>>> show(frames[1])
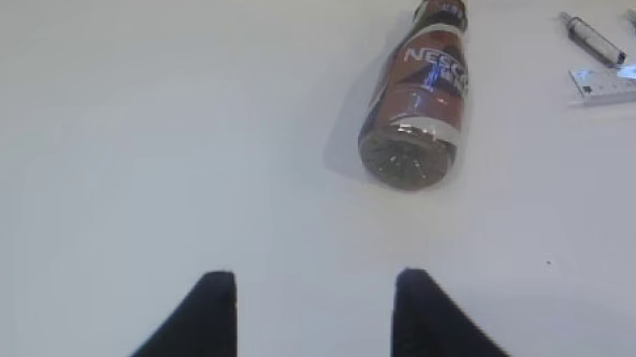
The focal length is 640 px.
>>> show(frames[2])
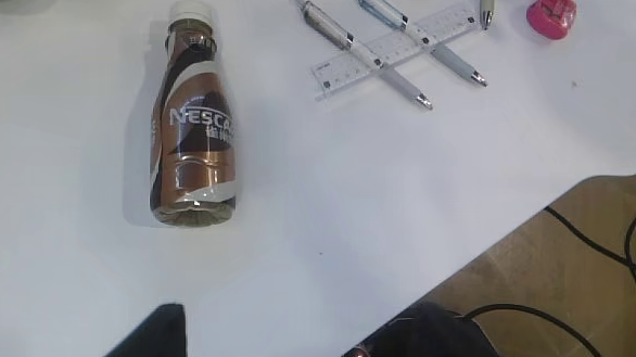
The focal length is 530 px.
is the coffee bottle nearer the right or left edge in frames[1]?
Right.
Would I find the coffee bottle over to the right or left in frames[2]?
Left.
